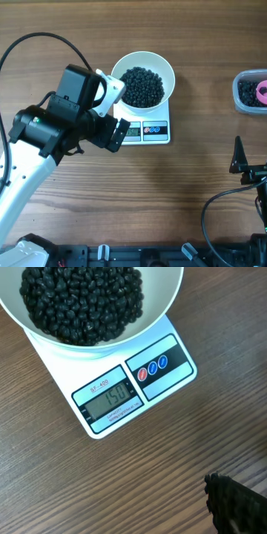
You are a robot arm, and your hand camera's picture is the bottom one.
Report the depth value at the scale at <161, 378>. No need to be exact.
29 centimeters.
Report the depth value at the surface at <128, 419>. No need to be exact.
28 centimeters.
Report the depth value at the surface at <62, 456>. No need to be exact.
28 centimeters.
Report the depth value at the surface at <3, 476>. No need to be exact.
26 centimeters.
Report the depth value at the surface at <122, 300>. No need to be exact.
25 centimeters.
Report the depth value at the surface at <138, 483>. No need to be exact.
29 centimeters.
